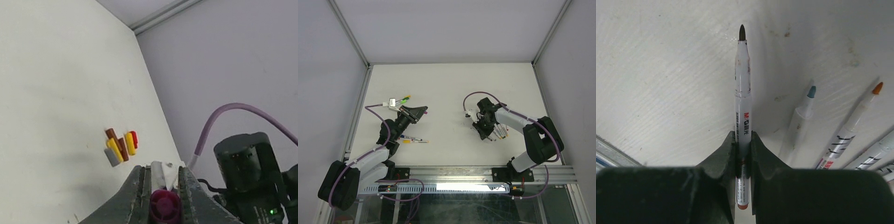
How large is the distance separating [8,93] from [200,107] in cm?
58.9

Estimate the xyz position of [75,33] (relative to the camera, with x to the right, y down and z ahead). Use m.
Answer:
(-0.132, -0.140, 0.594)

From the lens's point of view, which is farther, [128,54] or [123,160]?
[128,54]

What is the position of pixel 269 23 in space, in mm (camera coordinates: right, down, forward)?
(315, -231, 840)

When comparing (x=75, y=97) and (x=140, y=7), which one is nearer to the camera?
(x=75, y=97)

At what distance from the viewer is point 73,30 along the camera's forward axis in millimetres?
594

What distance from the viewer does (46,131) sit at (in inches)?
15.90

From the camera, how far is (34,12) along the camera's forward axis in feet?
1.642

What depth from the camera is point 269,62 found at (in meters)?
0.825

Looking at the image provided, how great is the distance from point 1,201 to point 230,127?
64.6 centimetres

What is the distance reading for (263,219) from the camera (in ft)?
1.244

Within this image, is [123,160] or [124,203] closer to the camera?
[124,203]

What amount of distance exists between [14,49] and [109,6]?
1.546 feet

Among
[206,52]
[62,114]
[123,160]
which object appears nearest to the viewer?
[62,114]

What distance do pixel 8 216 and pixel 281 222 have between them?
30.8 centimetres

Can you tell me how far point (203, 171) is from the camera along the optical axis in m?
0.845

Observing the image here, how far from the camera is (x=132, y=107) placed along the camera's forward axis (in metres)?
0.689

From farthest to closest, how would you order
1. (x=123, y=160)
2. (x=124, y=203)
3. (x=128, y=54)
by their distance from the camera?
1. (x=128, y=54)
2. (x=123, y=160)
3. (x=124, y=203)

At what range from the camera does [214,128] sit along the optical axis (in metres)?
0.855

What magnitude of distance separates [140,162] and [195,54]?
0.421 meters

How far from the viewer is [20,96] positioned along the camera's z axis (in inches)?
15.34

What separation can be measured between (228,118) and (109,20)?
0.390 metres

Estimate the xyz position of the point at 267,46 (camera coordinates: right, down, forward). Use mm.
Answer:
(311, -170, 832)
